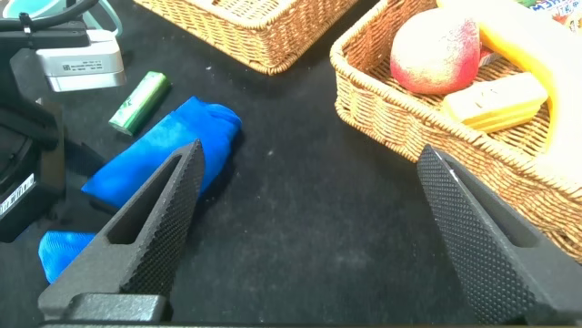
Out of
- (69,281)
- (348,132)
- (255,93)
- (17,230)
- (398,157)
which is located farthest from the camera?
(255,93)

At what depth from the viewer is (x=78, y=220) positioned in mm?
187

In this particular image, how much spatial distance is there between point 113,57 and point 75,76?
23mm

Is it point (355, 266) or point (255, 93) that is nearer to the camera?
point (355, 266)

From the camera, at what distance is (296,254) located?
23.9 centimetres

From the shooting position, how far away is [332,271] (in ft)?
0.74

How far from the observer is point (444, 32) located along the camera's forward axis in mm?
231

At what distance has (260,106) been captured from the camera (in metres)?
0.32

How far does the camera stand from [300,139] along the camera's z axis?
29.1cm

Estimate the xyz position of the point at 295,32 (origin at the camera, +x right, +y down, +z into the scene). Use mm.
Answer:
(7, -147, 322)

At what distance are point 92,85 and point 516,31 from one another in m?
0.32

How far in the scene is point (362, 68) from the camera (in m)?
0.29

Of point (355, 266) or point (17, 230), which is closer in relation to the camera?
point (17, 230)

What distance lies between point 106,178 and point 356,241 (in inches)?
8.35

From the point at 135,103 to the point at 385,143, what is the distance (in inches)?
10.98

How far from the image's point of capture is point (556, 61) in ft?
0.72

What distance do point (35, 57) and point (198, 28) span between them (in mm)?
292

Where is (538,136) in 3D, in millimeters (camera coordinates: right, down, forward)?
(205, -25, 239)

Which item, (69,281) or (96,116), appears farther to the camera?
(96,116)

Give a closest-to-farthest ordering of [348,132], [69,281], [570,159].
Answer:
[69,281] < [570,159] < [348,132]

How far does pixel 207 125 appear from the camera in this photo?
0.916 feet

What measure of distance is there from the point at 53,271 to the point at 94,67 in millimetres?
151

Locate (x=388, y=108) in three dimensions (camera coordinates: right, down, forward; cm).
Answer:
(7.6, -4.4, 22.4)
